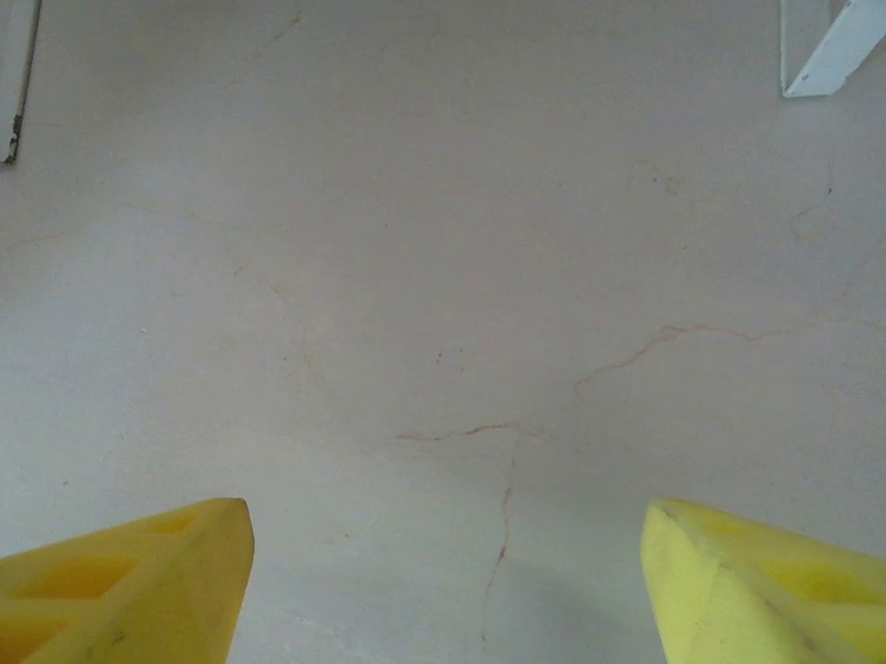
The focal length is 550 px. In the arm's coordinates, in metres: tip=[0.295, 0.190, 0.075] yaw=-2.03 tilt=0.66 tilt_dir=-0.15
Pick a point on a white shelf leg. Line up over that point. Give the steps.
White shelf leg: pixel (831, 56)
Where the gripper would land: (495, 484)
Offset right in the image: about 0.084 m
Offset up in the image: about 0.104 m
Image right, in the arm's axes = (cos(yaw), sin(yaw)) = (cos(-2.03), sin(-2.03)) = (-0.443, -0.896)
Image up, in the arm's axes = (-sin(yaw), cos(yaw)) = (0.896, -0.443)
Move = offset right * image right + offset up * image up = 0.084 * (-0.443, -0.896) + 0.104 * (0.896, -0.443) = (0.056, -0.121) m
Target = tip + move = (0.295, 0.190) + (0.056, -0.121) = (0.351, 0.069) m
Length of the move = sqrt(0.056^2 + (-0.121)^2) = 0.133 m
Lined up before moving (within 0.02 m)? 0.133 >= 0.02, so no
